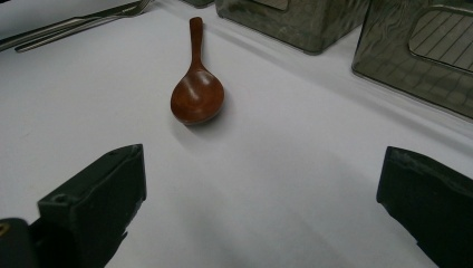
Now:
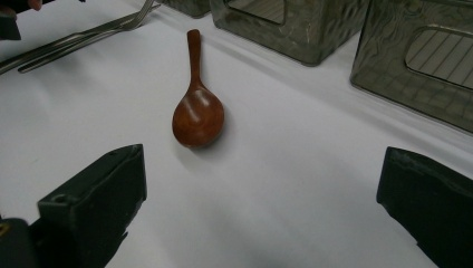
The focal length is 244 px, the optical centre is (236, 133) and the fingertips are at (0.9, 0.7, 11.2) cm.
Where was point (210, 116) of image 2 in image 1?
[209, 97]
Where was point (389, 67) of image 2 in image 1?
[393, 54]
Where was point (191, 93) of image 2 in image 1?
[191, 74]
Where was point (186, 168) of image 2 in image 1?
[183, 145]
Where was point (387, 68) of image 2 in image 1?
[390, 56]
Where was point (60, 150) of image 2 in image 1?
[53, 125]
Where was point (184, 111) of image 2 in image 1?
[183, 90]
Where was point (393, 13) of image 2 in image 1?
out of view
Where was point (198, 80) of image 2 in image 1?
[198, 63]
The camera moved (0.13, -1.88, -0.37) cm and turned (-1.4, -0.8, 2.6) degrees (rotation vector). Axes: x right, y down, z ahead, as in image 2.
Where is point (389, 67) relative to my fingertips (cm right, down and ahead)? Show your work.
Same point in image 1: (393, 54)
Lens distortion: small
With the camera's turn undone = (393, 54) rotated by (1.4, 0.8, -2.6) degrees = (395, 39)
Disparity in y = 39 - 67 = -28 px
Pixels from centre = 39 - 133 = -94 px
Depth = (focal length × move down - pixels from centre × move ahead) / disparity = (244 × (-1.88) - (-94) × (-0.37)) / (-28) = (-458.72 - 34.78) / (-28) = -493.5 / (-28) = 17.6 cm
Right of the camera ≈ 11.2 cm
Down from the camera ≈ -4.8 cm
Offset = (right, down, depth) - fingertips = (11.2, -4.8, 17.6) - (0.9, 0.7, 11.2) = (10.3, -5.5, 6.4) cm
Between the fingers? no
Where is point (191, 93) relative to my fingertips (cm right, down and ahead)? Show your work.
Same point in image 1: (191, 74)
Lens distortion: small
With the camera's turn undone = (191, 74) rotated by (1.4, 0.8, -2.6) degrees = (191, 70)
Disparity in y = 70 - 93 = -23 px
Pixels from centre = 70 - 133 = -63 px
Depth = (focal length × move down - pixels from centre × move ahead) / disparity = (244 × (-1.88) - (-63) × (-0.37)) / (-23) = (-458.72 - 23.31) / (-23) = -482.03 / (-23) = 21.0 cm
Right of the camera = (x - centre x) × depth / focal length = (191 - 236) × 21.0 / 244 = -3.9 cm
Down from the camera = (y - centre y) × depth / focal length = (93 - 133) × 21.0 / 244 = -3.4 cm
Offset = (right, down, depth) - fingertips = (-3.9, -3.4, 21.0) - (0.9, 0.7, 11.2) = (-4.8, -4.1, 9.8) cm
Between the fingers? no
